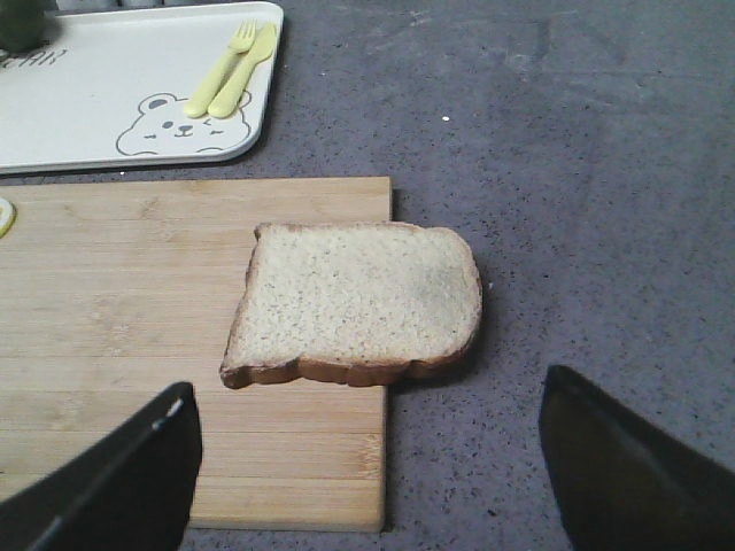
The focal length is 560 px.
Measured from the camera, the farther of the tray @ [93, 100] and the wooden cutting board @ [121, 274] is the tray.
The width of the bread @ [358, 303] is 5.4 inches.
